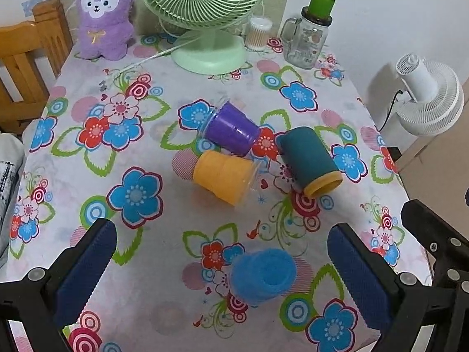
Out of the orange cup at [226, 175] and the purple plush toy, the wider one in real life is the purple plush toy.
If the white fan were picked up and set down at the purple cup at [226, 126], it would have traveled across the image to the left.
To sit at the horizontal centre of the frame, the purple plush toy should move right.
